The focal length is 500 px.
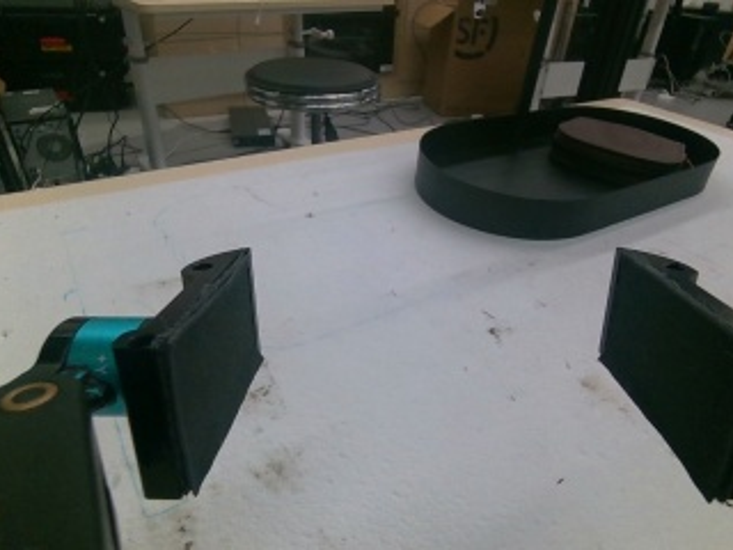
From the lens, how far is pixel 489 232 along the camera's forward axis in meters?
0.336

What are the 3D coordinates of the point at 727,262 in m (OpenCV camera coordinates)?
(0.242, -0.008, 0.321)

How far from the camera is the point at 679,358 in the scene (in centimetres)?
8.1

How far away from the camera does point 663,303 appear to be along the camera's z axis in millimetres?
85

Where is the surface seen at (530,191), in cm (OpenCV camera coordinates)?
(13.3, -6.8, 39.9)

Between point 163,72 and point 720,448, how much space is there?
6.226 ft

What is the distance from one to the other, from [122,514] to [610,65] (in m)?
1.557

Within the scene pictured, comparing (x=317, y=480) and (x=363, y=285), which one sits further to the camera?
(x=363, y=285)

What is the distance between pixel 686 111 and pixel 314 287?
3572 mm

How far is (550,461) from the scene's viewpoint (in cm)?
19.0

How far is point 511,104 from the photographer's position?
271.5cm

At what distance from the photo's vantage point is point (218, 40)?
1833mm

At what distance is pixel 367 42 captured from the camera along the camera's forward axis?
2.843 m

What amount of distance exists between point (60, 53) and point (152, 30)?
2.385 ft

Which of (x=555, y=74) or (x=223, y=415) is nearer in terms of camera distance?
(x=223, y=415)

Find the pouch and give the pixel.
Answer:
[617,143]

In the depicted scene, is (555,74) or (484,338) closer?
(484,338)

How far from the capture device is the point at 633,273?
0.095 m
